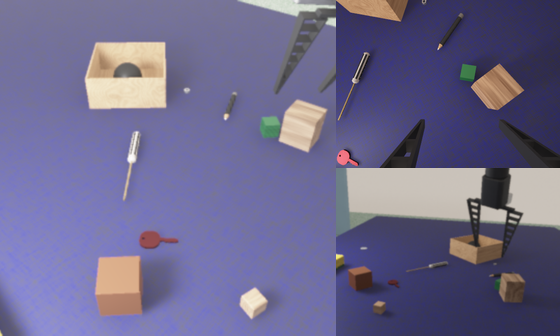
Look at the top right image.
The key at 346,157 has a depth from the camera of 23.5 cm.
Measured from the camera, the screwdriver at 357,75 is 25.2 cm away.
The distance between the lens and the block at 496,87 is 18.0 cm.
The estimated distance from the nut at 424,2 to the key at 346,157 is 36.9 cm.
